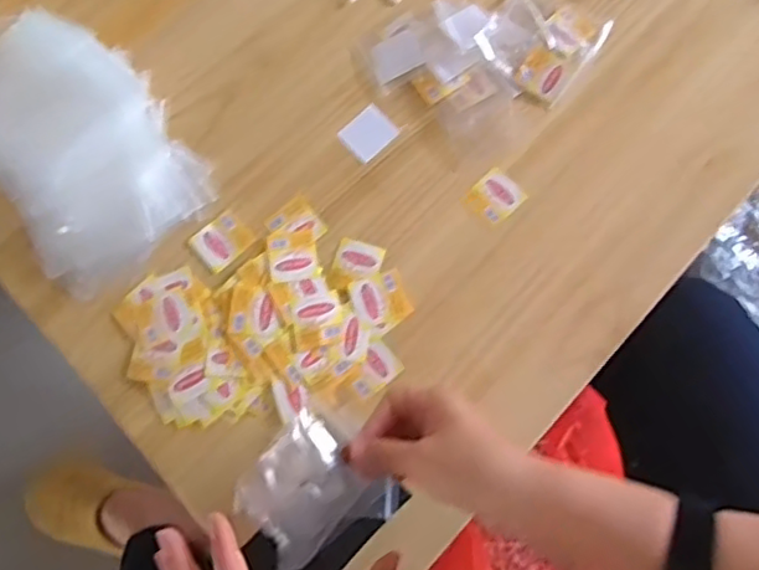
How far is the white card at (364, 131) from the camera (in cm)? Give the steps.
Edge pixels: (349, 153), (388, 117)
True size ~ 4.6 cm
Size in the image = sqrt((388 - 349)**2 + (153 - 117)**2) = 53 px
Focal length ~ 700 px
Depth = focal length * true size / size in the image = 700 * 4.6 / 53 = 60.8 cm
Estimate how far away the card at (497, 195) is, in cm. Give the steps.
Edge pixels: (479, 179), (513, 214)
True size ~ 4.1 cm
Size in the image = sqrt((513 - 479)**2 + (214 - 179)**2) = 49 px
Depth = focal length * true size / size in the image = 700 * 4.1 / 49 = 58.6 cm
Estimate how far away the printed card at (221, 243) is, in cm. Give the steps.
Edge pixels: (199, 262), (243, 223)
True size ~ 4.9 cm
Size in the image = sqrt((243 - 199)**2 + (262 - 223)**2) = 59 px
Depth = focal length * true size / size in the image = 700 * 4.9 / 59 = 58.1 cm
